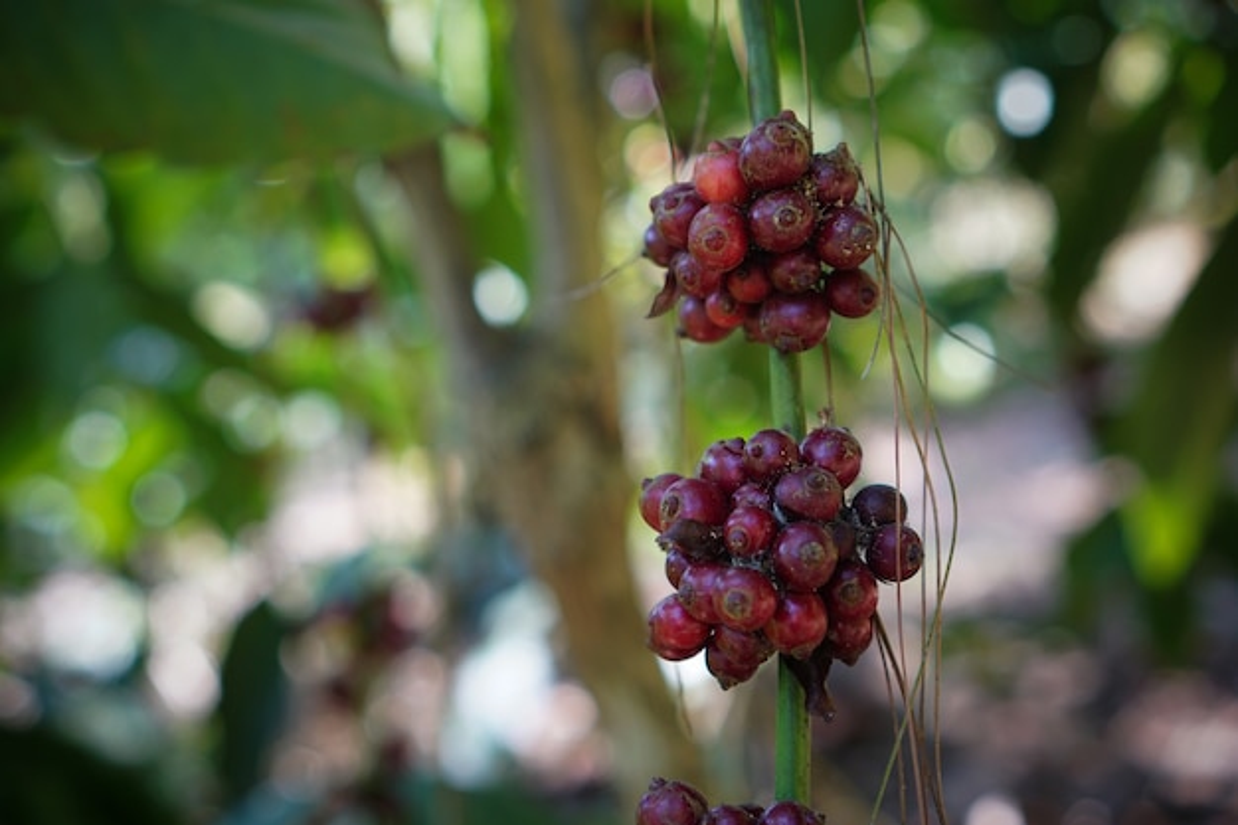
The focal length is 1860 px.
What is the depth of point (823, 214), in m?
0.301
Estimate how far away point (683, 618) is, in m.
0.292
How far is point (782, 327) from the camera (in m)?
0.298
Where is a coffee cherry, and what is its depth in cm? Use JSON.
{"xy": [776, 153], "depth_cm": 29.2}
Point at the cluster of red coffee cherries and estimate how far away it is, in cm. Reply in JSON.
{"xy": [774, 552], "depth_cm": 28.9}
